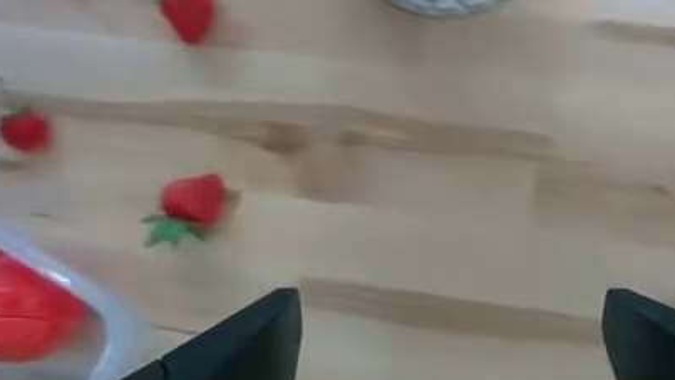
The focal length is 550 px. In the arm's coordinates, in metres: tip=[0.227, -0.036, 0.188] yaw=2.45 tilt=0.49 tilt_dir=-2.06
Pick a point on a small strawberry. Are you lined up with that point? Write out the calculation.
Small strawberry: at (186, 0)
Going straight down, the gripper lands at: (473, 295)
Offset right in the picture ≈ -0.165 m
Offset up in the picture ≈ 0.171 m
Picture right, in the arm's axes = (cos(yaw), sin(yaw)) = (cos(2.45), sin(2.45)) = (-0.770, 0.638)
Picture up, in the arm's axes = (-sin(yaw), cos(yaw)) = (-0.638, -0.770)
Move = offset right · picture right + offset up · picture up = -0.165 · (-0.770, 0.638) + 0.171 · (-0.638, -0.770) = (0.018, -0.237) m
Goal = tip + move = (0.227, -0.036) + (0.018, -0.237) = (0.245, -0.273) m
Distance to move = √(0.018² + (-0.237)²) = 0.238 m
Lined up (within 0.02 m)? 0.238 ≥ 0.02, so no
